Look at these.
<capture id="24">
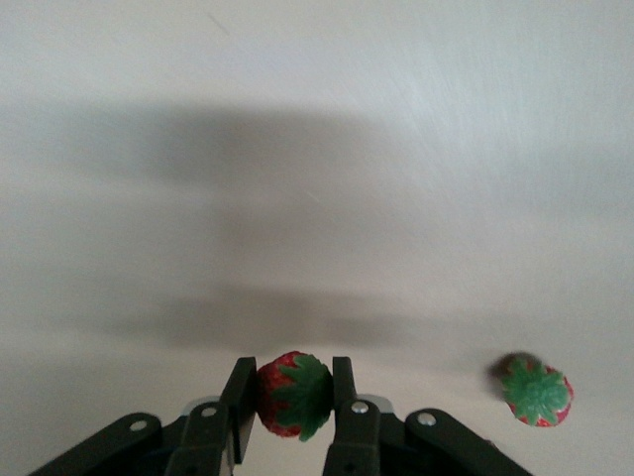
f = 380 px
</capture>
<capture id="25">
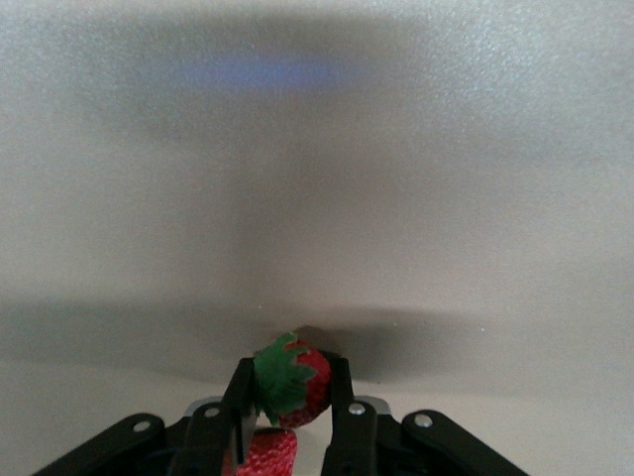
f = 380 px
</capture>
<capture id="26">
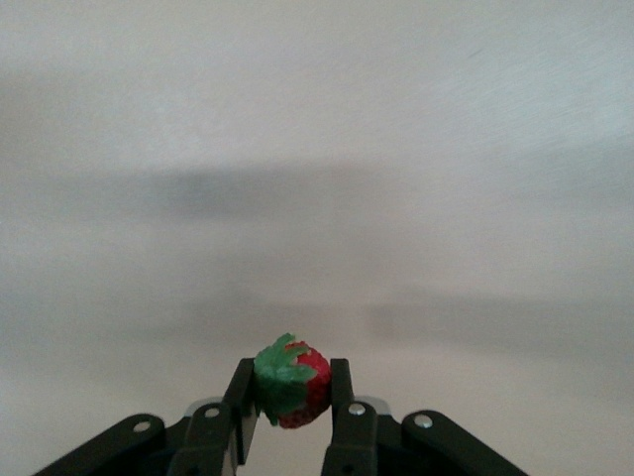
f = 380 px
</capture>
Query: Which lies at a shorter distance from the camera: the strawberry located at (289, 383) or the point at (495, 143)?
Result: the strawberry located at (289, 383)
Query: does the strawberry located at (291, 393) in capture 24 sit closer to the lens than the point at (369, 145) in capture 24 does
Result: yes
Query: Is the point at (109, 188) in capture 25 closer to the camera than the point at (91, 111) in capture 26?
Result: yes
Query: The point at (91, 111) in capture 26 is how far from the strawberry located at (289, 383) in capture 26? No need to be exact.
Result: roughly 8 in
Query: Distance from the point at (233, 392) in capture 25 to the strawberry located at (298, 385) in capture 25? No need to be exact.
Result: roughly 1 in
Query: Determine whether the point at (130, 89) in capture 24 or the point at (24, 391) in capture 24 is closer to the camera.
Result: the point at (130, 89) in capture 24
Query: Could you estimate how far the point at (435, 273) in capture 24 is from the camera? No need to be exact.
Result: roughly 8 in
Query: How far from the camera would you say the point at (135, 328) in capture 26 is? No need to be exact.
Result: roughly 10 in
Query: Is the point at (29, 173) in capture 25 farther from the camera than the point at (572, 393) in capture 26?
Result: no
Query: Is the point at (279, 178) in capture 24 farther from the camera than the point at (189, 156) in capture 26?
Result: no
